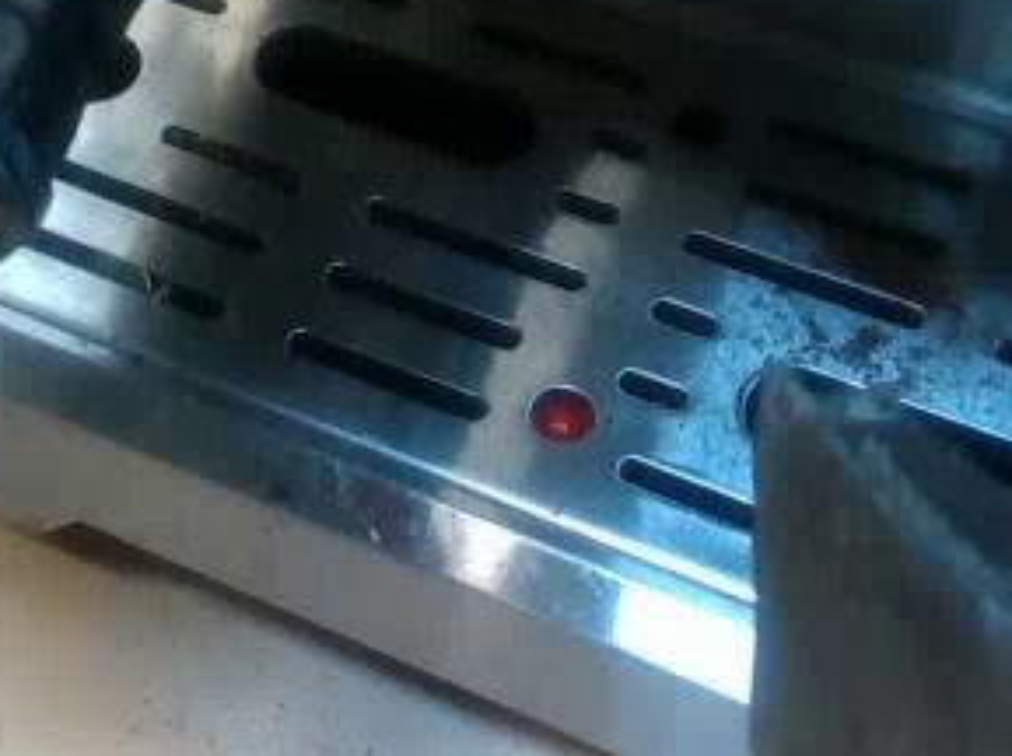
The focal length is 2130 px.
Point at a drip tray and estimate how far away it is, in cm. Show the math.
Position in the image: (404, 299)
Opposite edges: (555, 723), (801, 56)
Size in the image = sqrt((801 - 555)**2 + (723 - 56)**2) = 711 px
Real size ~ 13.2 cm
Depth = focal length * real size / size in the image = 2130 * 13.2 / 711 = 39.5 cm
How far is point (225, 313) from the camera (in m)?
0.373
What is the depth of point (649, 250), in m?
0.377
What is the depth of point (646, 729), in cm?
34.9
